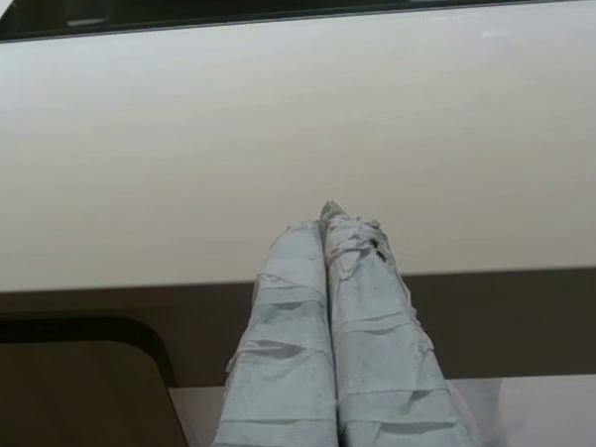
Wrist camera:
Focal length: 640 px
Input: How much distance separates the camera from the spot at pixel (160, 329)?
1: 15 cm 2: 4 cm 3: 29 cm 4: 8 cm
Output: 3: 29 cm
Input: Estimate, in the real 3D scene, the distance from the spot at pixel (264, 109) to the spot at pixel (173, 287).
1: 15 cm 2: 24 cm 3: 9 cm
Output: 1: 15 cm
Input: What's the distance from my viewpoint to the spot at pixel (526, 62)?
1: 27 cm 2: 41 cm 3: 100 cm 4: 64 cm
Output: 2: 41 cm
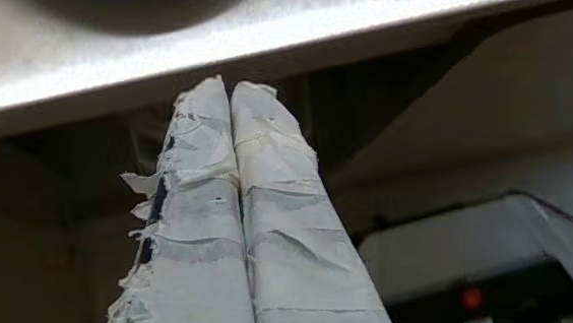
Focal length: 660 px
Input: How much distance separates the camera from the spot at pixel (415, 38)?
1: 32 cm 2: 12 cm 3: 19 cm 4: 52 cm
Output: 1: 32 cm
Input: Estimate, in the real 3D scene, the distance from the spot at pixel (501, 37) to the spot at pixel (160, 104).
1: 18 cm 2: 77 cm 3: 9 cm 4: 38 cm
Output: 1: 18 cm
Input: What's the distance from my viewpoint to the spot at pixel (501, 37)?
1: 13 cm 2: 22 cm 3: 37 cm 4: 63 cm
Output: 3: 37 cm
